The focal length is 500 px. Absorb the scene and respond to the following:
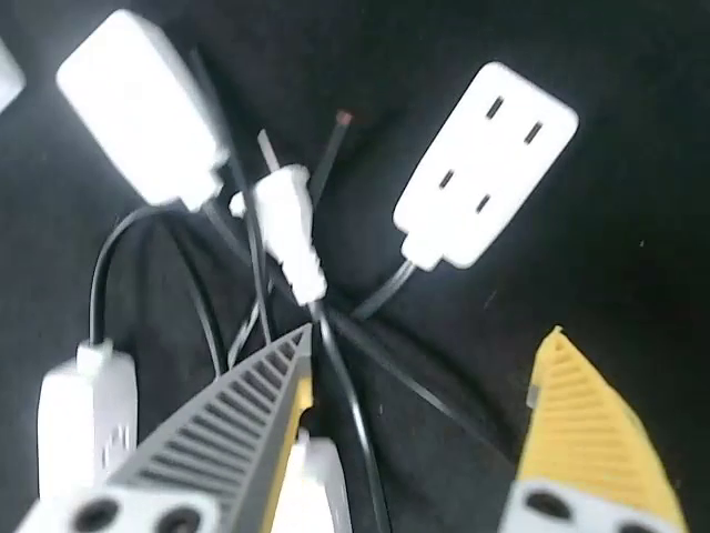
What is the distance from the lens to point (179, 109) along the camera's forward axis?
0.148 meters

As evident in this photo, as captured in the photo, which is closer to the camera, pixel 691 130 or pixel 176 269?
pixel 691 130

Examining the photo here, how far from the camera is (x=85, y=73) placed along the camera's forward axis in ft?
0.474

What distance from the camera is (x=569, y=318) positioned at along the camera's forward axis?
15.9 centimetres

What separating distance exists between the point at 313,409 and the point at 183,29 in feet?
0.436

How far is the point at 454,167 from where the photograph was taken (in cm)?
13.7

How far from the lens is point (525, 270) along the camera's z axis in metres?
0.158

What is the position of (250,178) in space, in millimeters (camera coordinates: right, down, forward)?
(-30, -27, 166)

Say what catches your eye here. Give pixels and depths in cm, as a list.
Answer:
- larger white block (138, 106): 14.5 cm
- loose white two-prong plug (282, 222): 15.0 cm
- white outlet socket (483, 166): 13.6 cm

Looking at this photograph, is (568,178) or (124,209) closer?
(568,178)

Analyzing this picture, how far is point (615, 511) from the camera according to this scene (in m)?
0.070

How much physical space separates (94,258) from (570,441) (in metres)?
0.161

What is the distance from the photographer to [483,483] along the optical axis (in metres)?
0.175

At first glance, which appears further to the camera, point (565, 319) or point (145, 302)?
point (145, 302)

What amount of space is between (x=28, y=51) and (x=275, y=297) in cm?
11.7

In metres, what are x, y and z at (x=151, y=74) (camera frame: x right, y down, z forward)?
(-0.055, -0.053, 0.146)

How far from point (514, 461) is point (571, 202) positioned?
0.087m

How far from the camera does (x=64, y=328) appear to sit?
18.9cm
